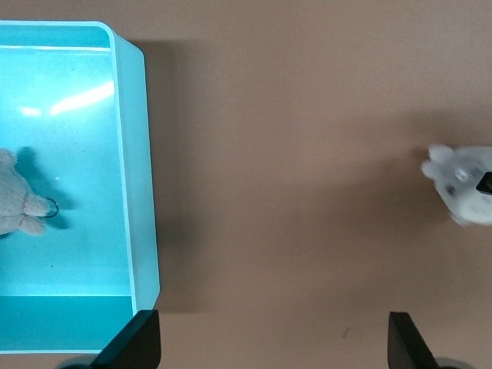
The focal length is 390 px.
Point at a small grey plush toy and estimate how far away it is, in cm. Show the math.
Position in the image: (7, 205)
Edge pixels: (13, 154), (13, 230)
Size in the image = 230 − 154 = 76 px
Real size ≈ 8.4 cm
Depth = focal length × real size / size in the image = 390 × 8.4 / 76 = 43.1 cm
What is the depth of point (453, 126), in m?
0.460
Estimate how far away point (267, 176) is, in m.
0.463
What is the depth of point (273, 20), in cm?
42.3
